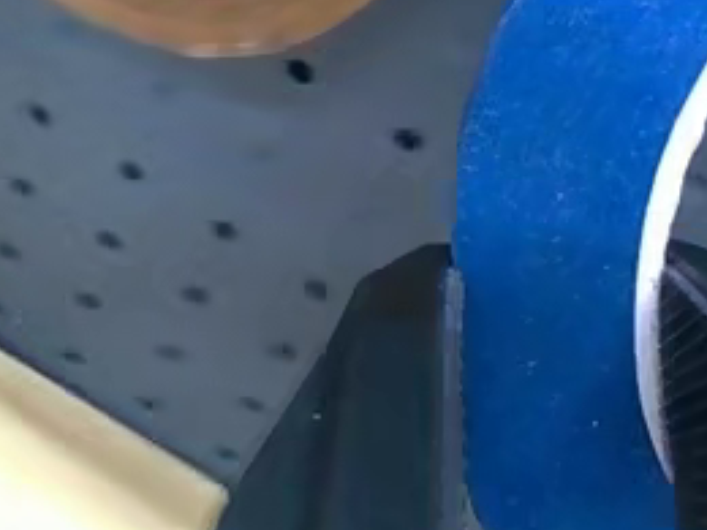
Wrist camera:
The additional distance from the camera to the surface at (96, 379), beyond the surface at (572, 493), is 0.205 meters.
From the lens, the surface at (82, 134) is about 0.242 meters away.
The surface at (534, 80) is at a depth of 0.093 meters.
The distance between the lens and the surface at (308, 199) is 0.225 meters.
The surface at (534, 80) and the surface at (640, 245) sit about 0.017 meters from each other.
